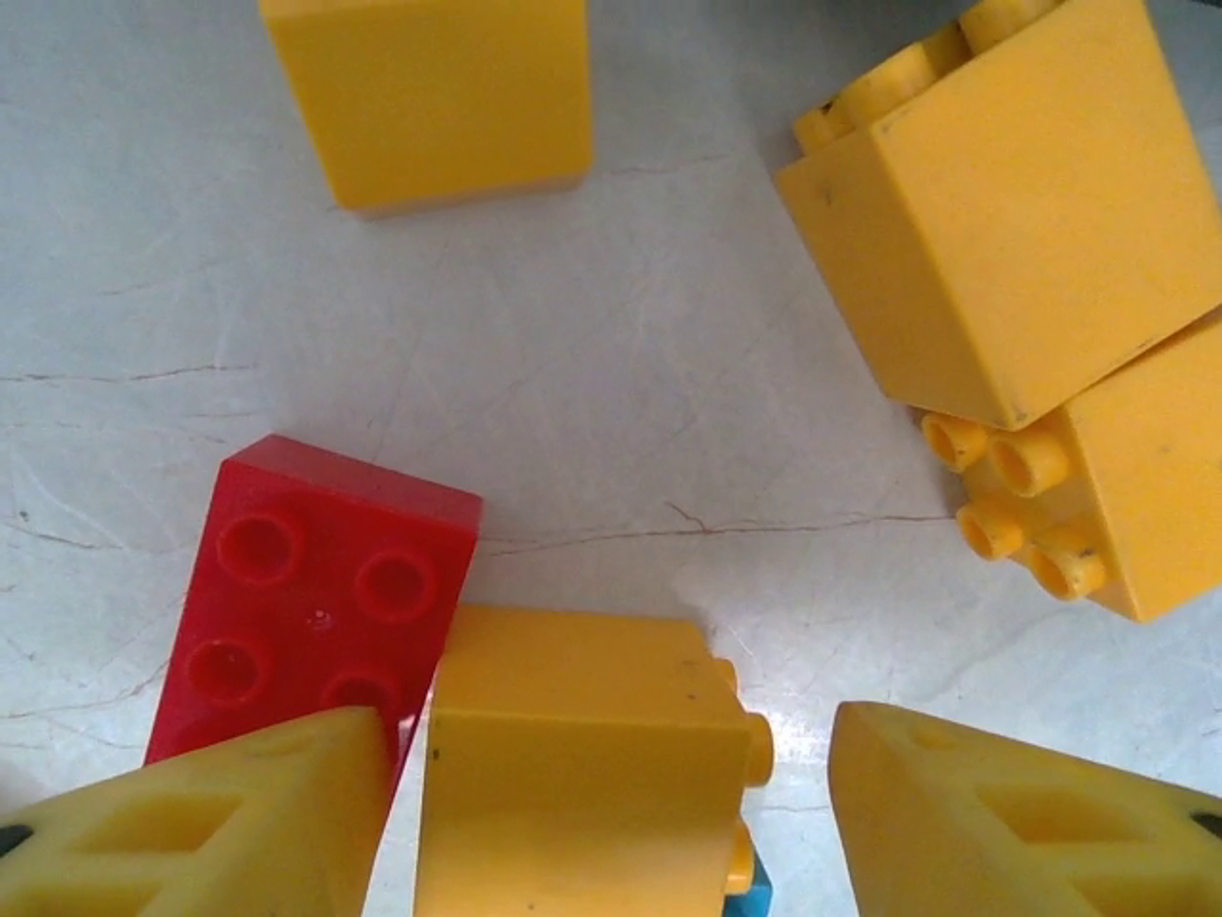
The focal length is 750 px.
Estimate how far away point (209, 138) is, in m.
0.098
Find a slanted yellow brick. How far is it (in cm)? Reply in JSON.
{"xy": [1100, 495], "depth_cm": 8.8}
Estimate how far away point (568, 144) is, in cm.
8.9
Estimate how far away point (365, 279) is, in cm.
10.4
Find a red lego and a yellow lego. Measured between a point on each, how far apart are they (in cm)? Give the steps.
Red lego: pixel (333, 562), depth ≈ 9.1 cm
Yellow lego: pixel (999, 199), depth ≈ 8.0 cm
Difference across the image ≈ 8.5 cm
Depth difference = 9.1 - 8.0 = 1.1 cm
Distance = sqrt(difference across the image^2 + depth difference^2) = sqrt(8.5^2 + 1.1^2) = 8.6 cm
